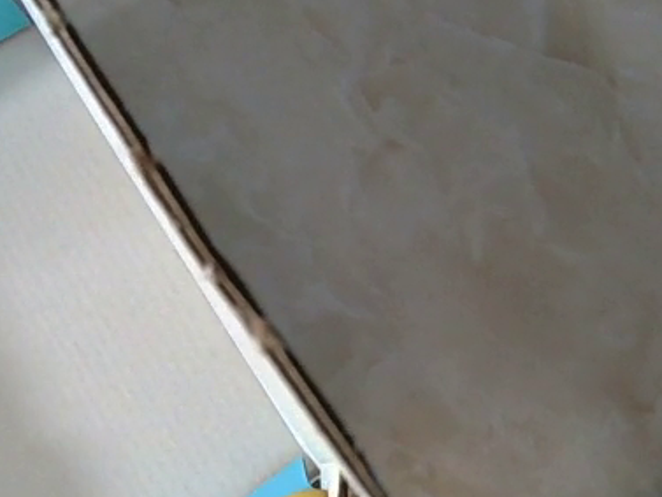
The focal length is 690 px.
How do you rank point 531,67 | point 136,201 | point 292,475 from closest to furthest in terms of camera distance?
point 292,475, point 136,201, point 531,67

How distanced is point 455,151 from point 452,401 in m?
0.10

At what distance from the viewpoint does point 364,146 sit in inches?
10.51

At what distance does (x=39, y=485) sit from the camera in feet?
0.76

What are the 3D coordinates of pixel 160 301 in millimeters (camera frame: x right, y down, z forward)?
(-61, 19, 249)

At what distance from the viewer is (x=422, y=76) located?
27.5 centimetres

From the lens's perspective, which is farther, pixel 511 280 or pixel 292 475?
pixel 511 280

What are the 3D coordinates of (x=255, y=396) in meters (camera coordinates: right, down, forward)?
(-0.027, 0.052, 0.244)

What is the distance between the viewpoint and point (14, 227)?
0.25m

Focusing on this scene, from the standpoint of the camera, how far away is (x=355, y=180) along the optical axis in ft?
0.87

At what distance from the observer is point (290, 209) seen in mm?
260

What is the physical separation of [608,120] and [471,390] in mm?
122

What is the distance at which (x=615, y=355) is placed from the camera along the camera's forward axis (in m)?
0.26

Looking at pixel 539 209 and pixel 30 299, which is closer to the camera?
pixel 30 299

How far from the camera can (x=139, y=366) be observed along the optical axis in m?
0.24

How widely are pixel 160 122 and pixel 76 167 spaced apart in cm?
3.5

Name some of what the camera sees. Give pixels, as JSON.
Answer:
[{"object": "box wall", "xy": [178, 237]}]

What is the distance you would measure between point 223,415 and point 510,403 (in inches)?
4.09
